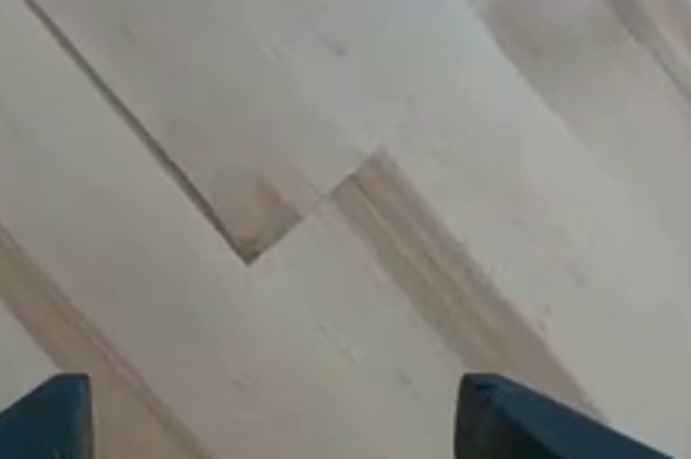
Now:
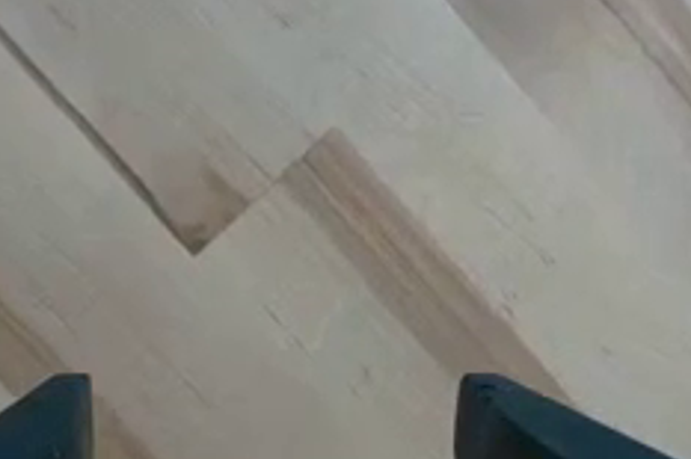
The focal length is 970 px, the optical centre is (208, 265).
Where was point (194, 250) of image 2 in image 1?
[248, 260]
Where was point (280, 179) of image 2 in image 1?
[329, 196]
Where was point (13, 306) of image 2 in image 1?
[81, 307]
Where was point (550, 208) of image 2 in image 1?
[582, 231]
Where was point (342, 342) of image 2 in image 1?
[385, 351]
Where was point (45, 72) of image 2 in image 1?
[115, 91]
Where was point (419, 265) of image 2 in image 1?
[458, 280]
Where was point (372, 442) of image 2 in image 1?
[410, 446]
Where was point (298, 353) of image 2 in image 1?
[343, 360]
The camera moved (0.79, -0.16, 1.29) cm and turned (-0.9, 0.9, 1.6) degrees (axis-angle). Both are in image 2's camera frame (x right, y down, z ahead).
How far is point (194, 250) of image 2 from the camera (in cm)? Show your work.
Same point in image 1: (248, 260)
Lens distortion: small
Corrected for the turn = (248, 260) rotated by (0.9, -0.9, -1.6) degrees = (232, 244)
Shift in x = 232 − 194 = 38 px
Pixels from centre = 232 − 208 = 24 px
Depth = (focal length × move right − pixels from centre × move ahead) / shift = (970 × 0.79 − 24 × 1.29) / 38 = (766.3 − 30.96) / 38 = 735.34 / 38 = 19.4 cm
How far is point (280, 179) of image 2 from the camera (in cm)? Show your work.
Same point in image 1: (329, 196)
Lens distortion: small
Corrected for the turn = (329, 196) rotated by (0.9, -0.9, -1.6) degrees = (312, 178)
Shift in x = 312 − 280 = 32 px
Pixels from centre = 312 − 208 = 104 px
Depth = (focal length × move right − pixels from centre × move ahead) / shift = (970 × 0.79 − 104 × 1.29) / 32 = (766.3 − 134.16) / 32 = 632.14 / 32 = 19.8 cm
